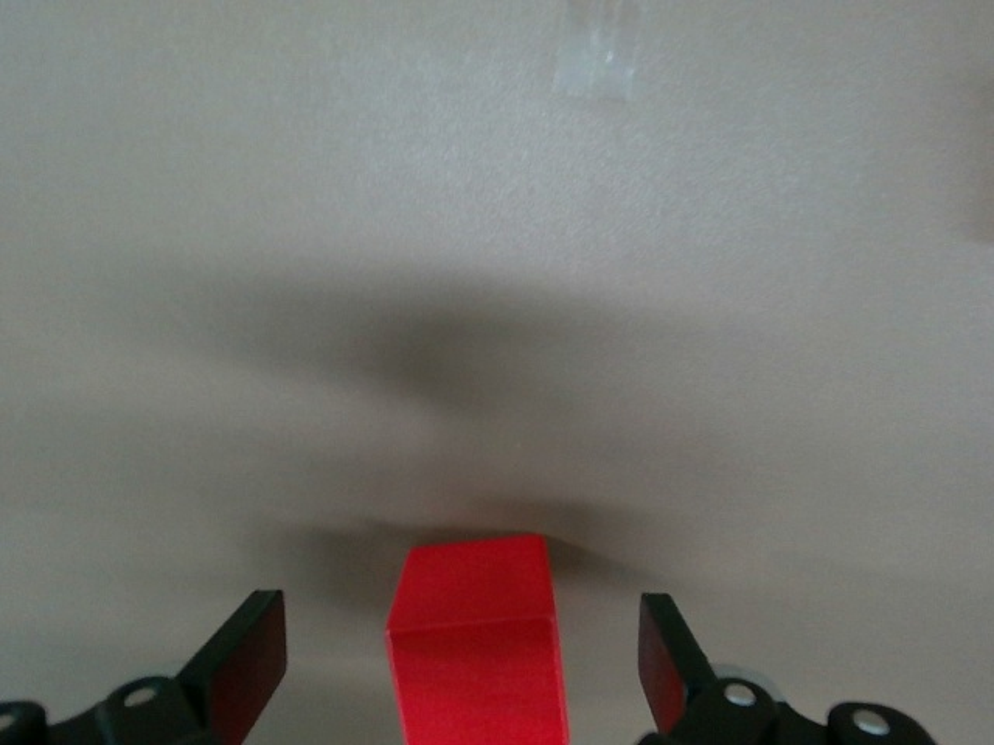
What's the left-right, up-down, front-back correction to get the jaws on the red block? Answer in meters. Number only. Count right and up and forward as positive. +0.002, -0.008, +0.003
